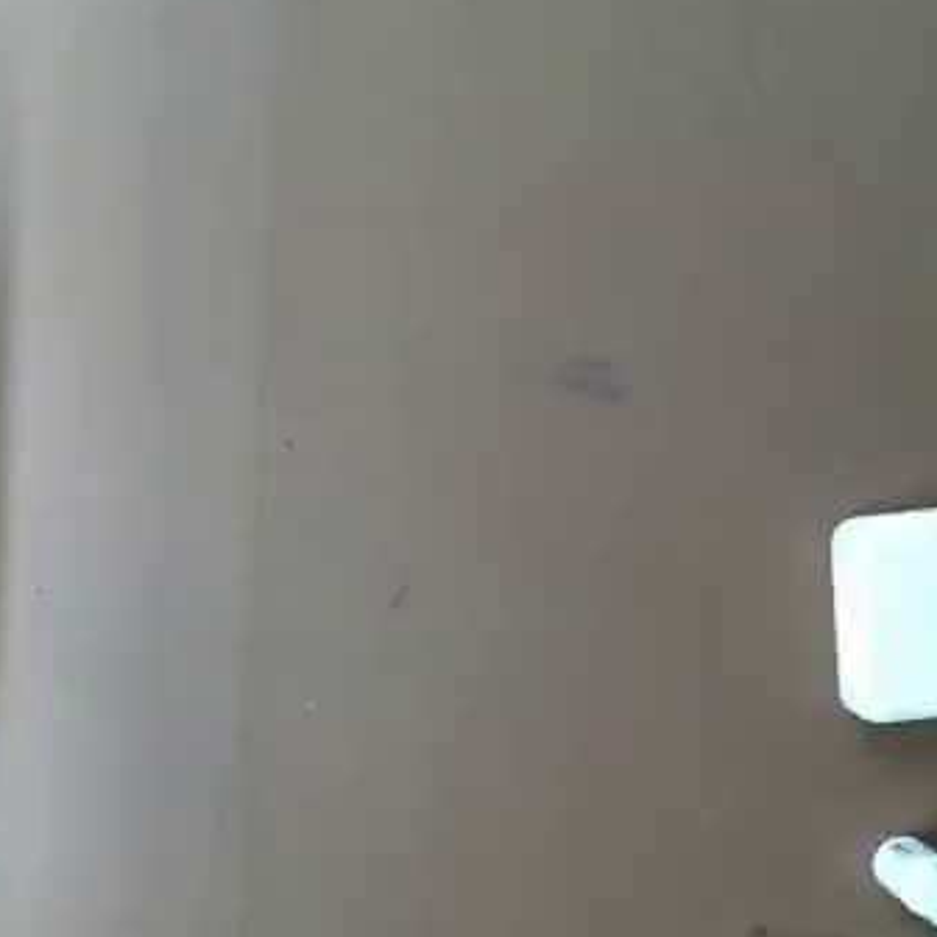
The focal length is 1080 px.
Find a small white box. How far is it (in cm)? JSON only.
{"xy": [916, 600], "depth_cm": 54.7}
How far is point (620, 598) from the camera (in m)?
0.581
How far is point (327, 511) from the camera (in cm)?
57.2
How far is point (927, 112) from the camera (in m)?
0.553
